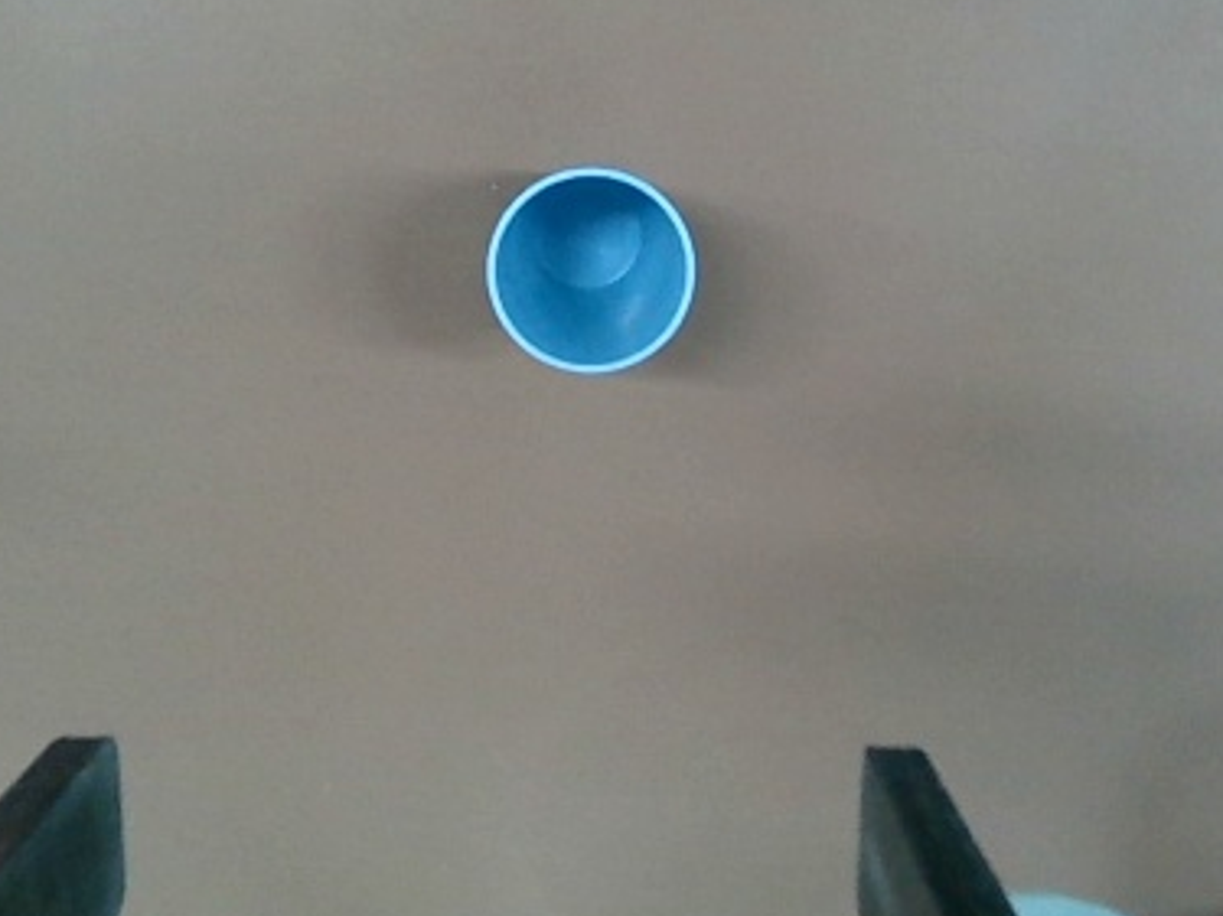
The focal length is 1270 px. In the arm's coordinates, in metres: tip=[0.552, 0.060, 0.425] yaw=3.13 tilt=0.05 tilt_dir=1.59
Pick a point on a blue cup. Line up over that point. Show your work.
Blue cup: at (588, 272)
Going straight down, the gripper lands at: (549, 319)
Error right in the picture ≈ 0.017 m
Error up in the picture ≈ 0.012 m
Picture right, in the arm's axes = (cos(yaw), sin(yaw)) = (cos(3.13), sin(3.13)) = (-1.000, 0.012)
Picture up, in the arm's axes = (-sin(yaw), cos(yaw)) = (-0.012, -1.000)
Move = error right × picture right + error up × picture up = 0.017 × (-1.000, 0.012) + 0.012 × (-0.012, -1.000) = (-0.017, -0.012) m
New position = tip + move = (0.552, 0.060) + (-0.017, -0.012) = (0.535, 0.048) m
Length of the move = √((-0.017)² + (-0.012)²) = 0.021 m
Lined up before moving (within 0.02 m)? 0.021 ≥ 0.02, so no
